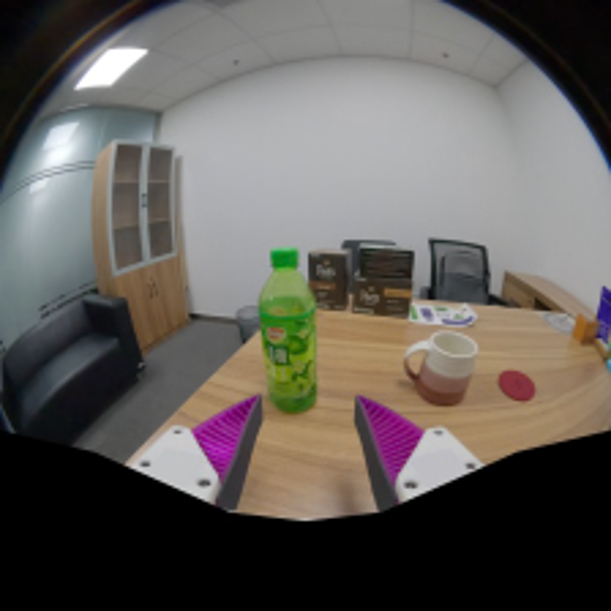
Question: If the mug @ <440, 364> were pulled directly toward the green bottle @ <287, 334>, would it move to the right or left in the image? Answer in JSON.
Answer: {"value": "left"}

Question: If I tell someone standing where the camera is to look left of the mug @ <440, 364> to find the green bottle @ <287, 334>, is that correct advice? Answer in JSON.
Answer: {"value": "yes"}

